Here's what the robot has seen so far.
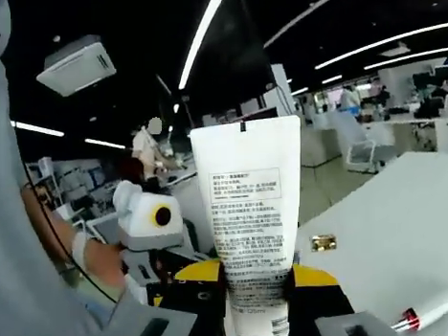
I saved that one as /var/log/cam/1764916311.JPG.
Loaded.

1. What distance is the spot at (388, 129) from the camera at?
about 1.89 m
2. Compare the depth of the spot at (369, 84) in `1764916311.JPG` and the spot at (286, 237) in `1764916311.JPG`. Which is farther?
the spot at (369, 84) in `1764916311.JPG`
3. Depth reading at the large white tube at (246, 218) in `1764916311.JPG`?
about 0.09 m
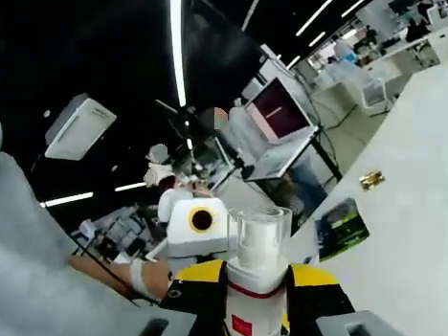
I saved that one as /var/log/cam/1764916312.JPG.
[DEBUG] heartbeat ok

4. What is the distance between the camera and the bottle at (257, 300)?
about 0.09 m
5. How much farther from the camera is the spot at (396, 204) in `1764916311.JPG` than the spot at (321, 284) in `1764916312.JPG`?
0.36 m
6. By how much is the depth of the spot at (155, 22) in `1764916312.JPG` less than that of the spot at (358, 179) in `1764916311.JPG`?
0.46 m
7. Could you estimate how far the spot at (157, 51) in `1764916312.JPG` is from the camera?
about 2.38 m
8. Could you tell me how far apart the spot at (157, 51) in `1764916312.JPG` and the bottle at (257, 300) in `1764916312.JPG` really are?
about 3.00 m
